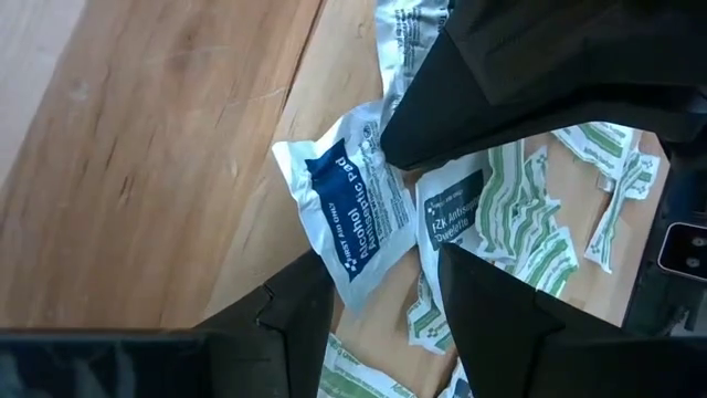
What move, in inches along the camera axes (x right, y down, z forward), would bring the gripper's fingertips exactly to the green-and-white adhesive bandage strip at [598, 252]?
(5.8, 0.6, 4.8)
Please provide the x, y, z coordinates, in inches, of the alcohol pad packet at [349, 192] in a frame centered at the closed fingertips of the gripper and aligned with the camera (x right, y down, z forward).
(-0.5, -0.9, -0.3)
